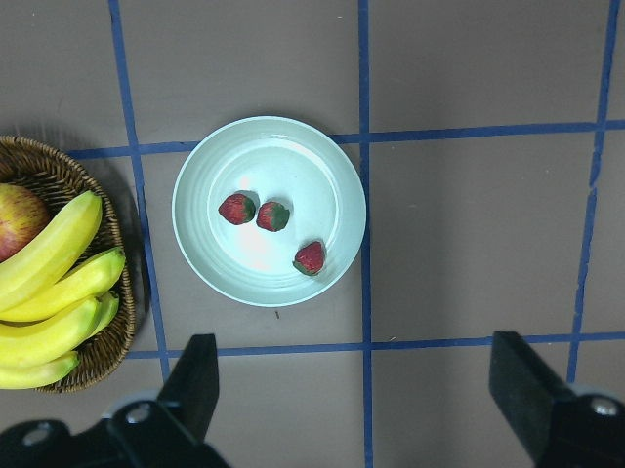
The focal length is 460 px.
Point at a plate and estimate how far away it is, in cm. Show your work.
Location: (293, 162)
Opposite edges: (172, 212), (366, 212)
Size in the image = 366 - 172 = 194 px
True size ≈ 19.7 cm
Distance = focal length · true size / size in the image = 460 · 19.7 / 194 = 46.7 cm
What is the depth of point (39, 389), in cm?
50.4
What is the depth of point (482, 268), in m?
0.50
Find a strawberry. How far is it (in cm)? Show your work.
Location: (236, 209)
Opposite edges: (227, 198), (249, 221)
Size in the image = √((249 - 227)² + (221 - 198)²) = 32 px
True size ≈ 3.2 cm
Distance = focal length · true size / size in the image = 460 · 3.2 / 32 = 46.0 cm
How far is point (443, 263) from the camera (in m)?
0.50
